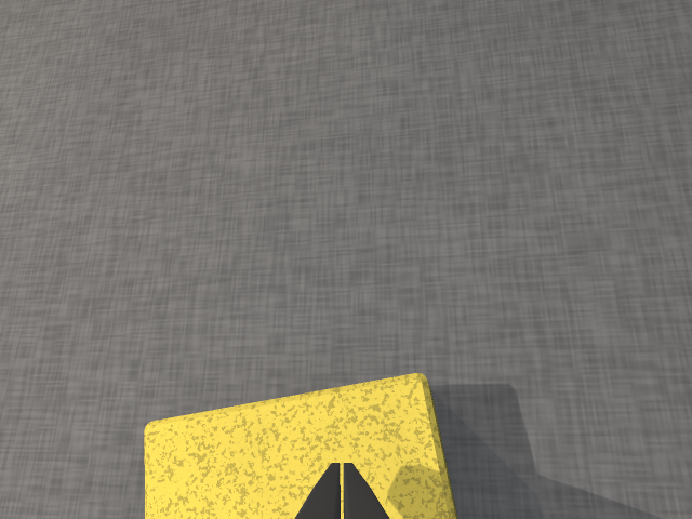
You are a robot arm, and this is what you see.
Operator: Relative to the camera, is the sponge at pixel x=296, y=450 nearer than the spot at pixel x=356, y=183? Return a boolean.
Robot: True
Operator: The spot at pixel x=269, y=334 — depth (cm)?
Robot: Roughly 22.8 centimeters from the viewpoint.
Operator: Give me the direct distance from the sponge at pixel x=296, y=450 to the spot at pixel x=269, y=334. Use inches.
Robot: Straight line: 2.6 inches.
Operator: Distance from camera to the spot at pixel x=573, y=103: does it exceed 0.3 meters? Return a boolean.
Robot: False
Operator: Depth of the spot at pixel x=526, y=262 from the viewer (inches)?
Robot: I'd estimate 8.6 inches.
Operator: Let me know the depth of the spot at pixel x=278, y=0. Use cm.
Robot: I'd say 29.4 centimeters.
